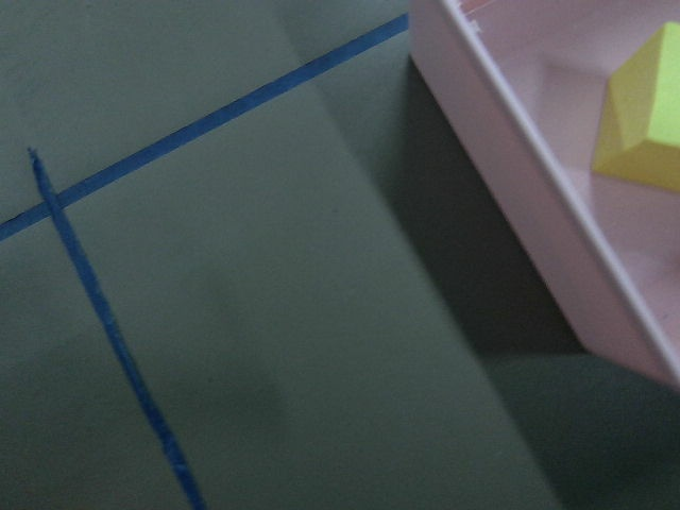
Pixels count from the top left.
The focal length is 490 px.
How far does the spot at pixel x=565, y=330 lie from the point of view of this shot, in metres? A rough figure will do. 0.29
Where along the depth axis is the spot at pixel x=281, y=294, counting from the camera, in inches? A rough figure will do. 12
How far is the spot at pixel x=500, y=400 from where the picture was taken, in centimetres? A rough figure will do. 29
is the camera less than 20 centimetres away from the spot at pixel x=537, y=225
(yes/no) no
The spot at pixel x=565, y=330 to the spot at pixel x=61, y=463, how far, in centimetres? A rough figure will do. 31
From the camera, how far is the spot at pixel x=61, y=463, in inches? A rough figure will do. 12
